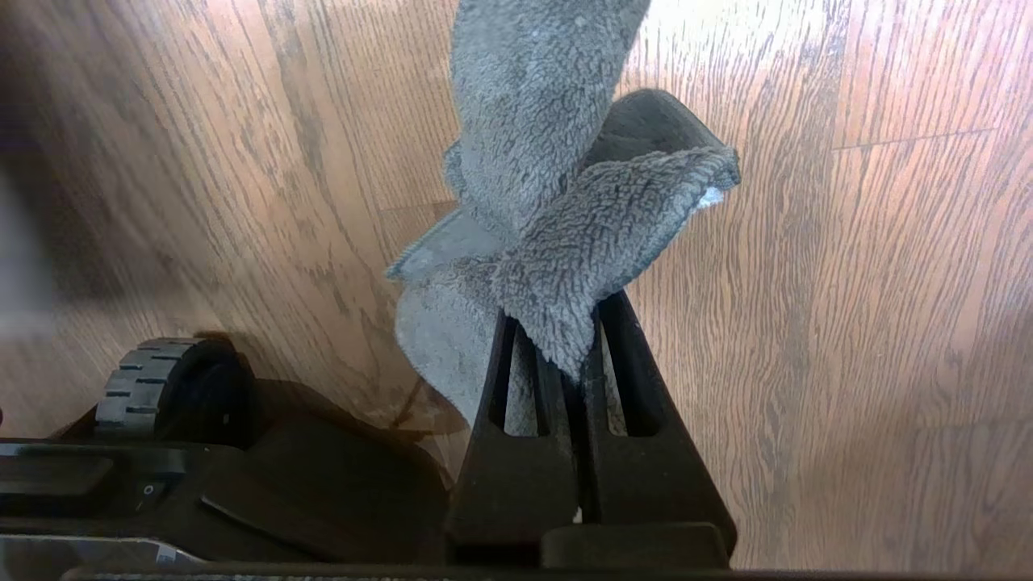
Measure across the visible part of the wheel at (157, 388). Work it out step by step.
Actual span: about 12.4 cm
Edge pixels: (107, 385), (249, 394)
Span in pixels = sqrt((249 - 107)^2 + (394 - 385)^2) = 142 px
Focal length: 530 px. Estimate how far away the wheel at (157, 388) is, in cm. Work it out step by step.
Depth = focal length * actual span / span in pixels = 530 * 12.4 / 142 = 46.3 cm
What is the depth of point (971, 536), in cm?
65.1
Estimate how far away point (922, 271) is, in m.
0.468
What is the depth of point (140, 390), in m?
0.429
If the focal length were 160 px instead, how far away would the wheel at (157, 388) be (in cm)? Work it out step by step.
Depth = focal length * actual span / span in pixels = 160 * 12.4 / 142 = 14.0 cm
